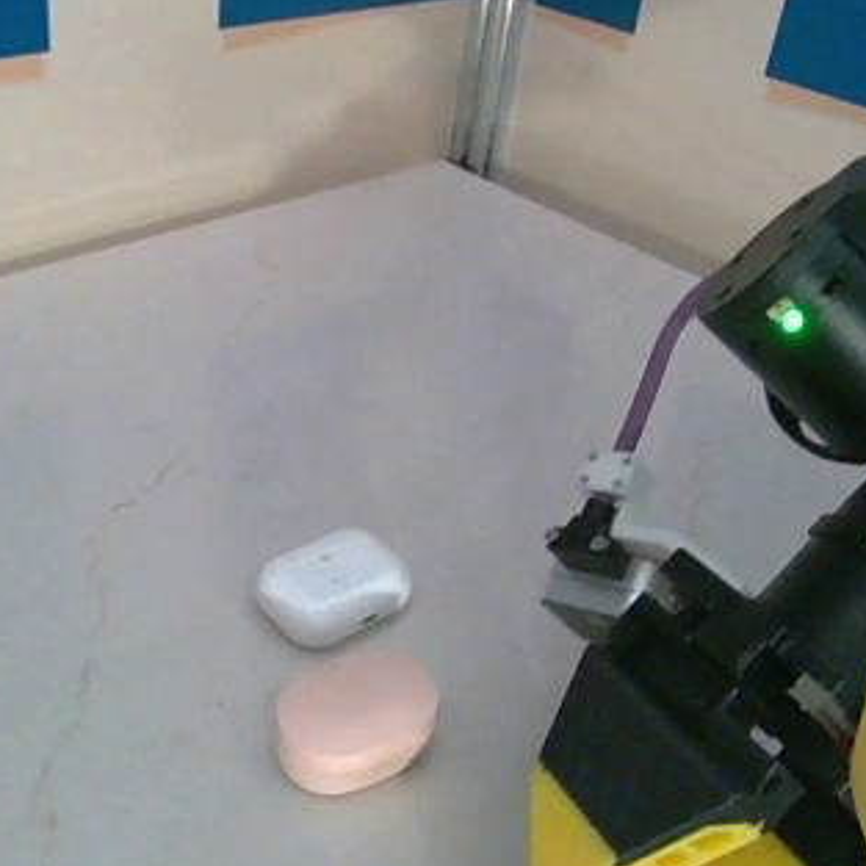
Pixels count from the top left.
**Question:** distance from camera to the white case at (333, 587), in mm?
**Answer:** 426

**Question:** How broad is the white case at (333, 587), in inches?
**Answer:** 1.6

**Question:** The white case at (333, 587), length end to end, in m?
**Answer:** 0.059

